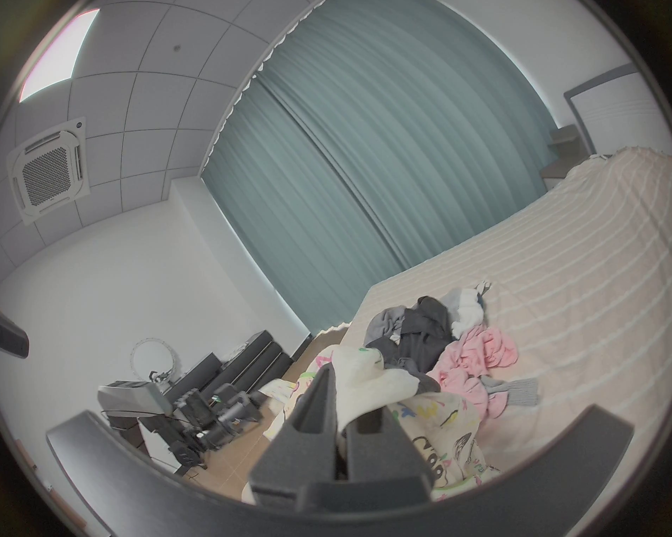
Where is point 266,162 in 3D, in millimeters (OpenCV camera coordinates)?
(-719, -1095, 1649)

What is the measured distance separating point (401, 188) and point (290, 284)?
5.312ft

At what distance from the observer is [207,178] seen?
2.105 metres

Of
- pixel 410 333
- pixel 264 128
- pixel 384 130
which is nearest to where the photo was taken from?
pixel 410 333

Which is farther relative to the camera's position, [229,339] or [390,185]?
[229,339]

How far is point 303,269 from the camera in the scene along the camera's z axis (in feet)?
6.666

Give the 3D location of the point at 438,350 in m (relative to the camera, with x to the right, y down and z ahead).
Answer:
(0.243, 0.194, 0.375)

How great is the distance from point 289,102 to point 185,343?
2.659 m

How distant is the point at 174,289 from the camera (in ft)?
5.567

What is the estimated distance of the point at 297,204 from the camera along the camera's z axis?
1.715m

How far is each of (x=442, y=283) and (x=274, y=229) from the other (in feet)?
5.703

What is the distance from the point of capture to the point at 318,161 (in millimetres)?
1448

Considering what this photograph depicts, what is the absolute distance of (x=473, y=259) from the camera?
77.8 cm

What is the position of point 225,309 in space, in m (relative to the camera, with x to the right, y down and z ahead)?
(-1.401, 0.524, 2.064)

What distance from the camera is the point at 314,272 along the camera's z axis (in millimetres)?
1989

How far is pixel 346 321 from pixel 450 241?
4.610ft

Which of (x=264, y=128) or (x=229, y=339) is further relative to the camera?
(x=229, y=339)

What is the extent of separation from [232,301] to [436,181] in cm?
250.6

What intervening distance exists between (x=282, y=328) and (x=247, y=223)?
4.536 feet

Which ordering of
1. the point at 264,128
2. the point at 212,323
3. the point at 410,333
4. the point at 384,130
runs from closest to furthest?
the point at 410,333, the point at 384,130, the point at 264,128, the point at 212,323

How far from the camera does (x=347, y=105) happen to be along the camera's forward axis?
1148mm

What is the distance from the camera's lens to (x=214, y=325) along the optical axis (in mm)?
1886
